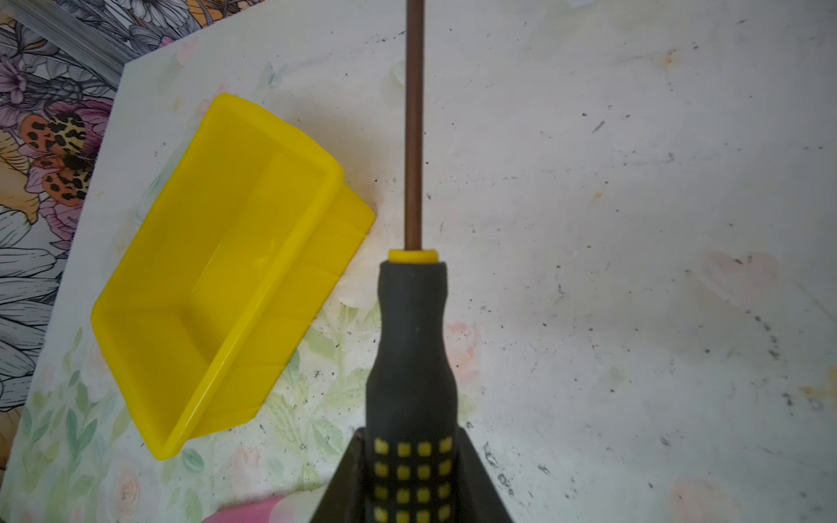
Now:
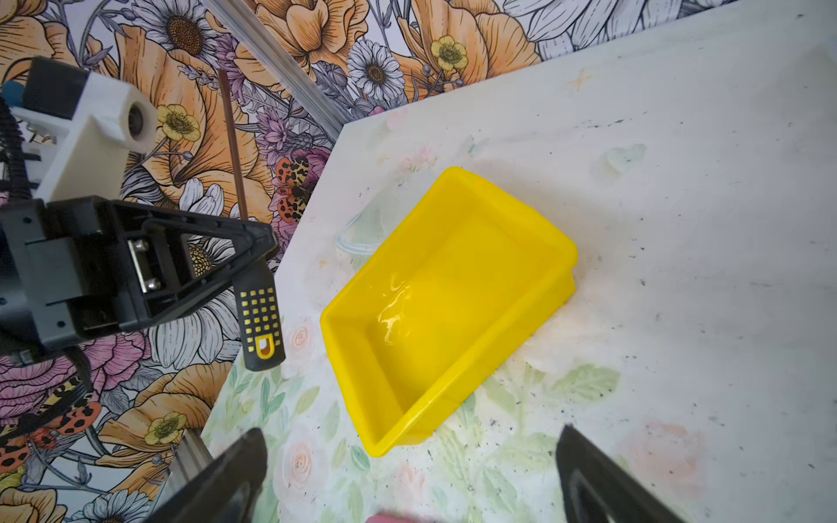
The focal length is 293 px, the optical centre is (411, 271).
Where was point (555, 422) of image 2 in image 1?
[369, 353]
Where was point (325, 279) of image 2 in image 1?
hidden
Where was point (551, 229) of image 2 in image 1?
[317, 150]
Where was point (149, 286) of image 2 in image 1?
out of view
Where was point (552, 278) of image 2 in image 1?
[322, 205]
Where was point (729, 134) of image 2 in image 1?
[486, 37]
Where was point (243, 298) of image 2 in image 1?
moved
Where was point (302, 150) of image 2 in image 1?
[65, 103]
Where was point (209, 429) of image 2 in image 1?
[5, 498]
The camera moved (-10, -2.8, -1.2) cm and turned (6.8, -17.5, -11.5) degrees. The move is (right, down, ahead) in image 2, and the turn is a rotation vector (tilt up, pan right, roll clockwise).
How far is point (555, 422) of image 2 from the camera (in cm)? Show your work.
In image 1: (369, 353)
Lens distortion: small, but non-square pixels can throw off triangulation
Estimated depth: about 25.1 cm
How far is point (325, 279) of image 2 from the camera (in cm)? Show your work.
In image 1: hidden, so can't triangulate
Estimated depth: about 52.3 cm
